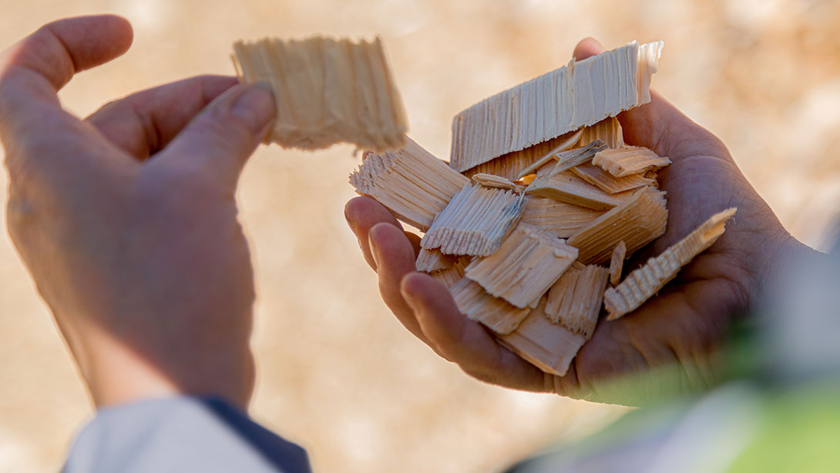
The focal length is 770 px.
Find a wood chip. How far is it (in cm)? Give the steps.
Location: (553, 103)
Opposite edges: (453, 147), (658, 59)
Apparent size = sqrt((658 - 453)^2 + (147 - 59)^2) = 223 px
Real size: about 8.5 cm
Distance from the camera = focal length * real size / apparent size = 770 * 8.5 / 223 = 29.3 cm
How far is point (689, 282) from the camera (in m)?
0.255
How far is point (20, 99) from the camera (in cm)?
19.4
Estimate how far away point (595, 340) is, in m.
0.253
